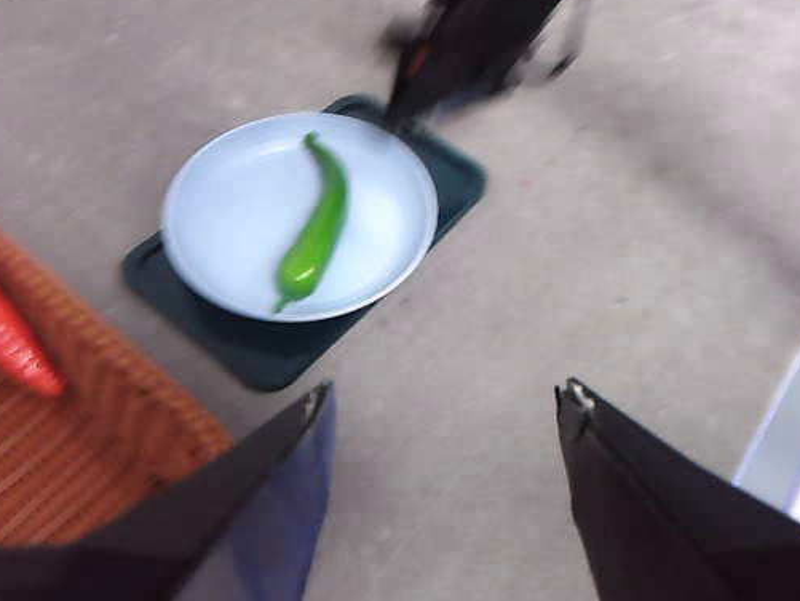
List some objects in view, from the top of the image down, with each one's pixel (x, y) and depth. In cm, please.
- light blue plate: [233, 210]; 57.6 cm
- green chili pepper: [304, 266]; 52.3 cm
- dark green tray: [264, 355]; 50.4 cm

